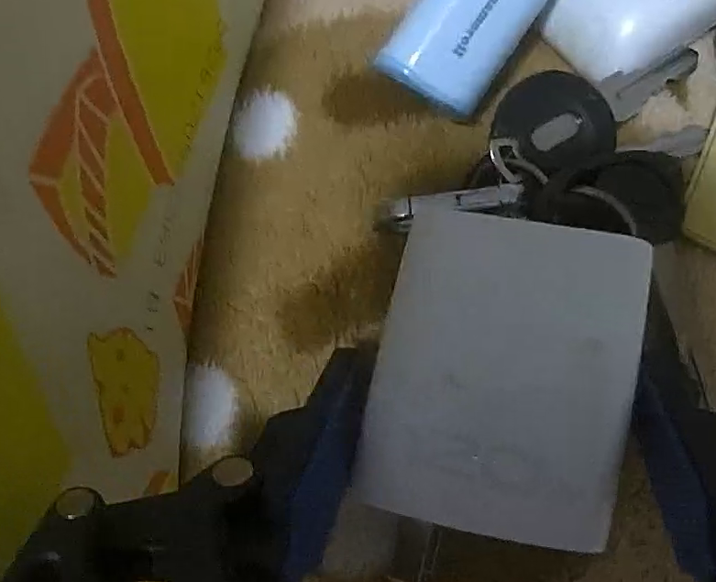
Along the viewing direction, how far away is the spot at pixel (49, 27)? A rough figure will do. 0.08 m
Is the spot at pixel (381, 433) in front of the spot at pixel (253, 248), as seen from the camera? yes
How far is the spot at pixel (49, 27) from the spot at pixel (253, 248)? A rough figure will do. 0.08 m
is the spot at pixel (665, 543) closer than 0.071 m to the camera no
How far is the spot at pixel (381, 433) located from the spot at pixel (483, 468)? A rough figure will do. 0.02 m
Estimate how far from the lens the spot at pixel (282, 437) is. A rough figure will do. 0.09 m
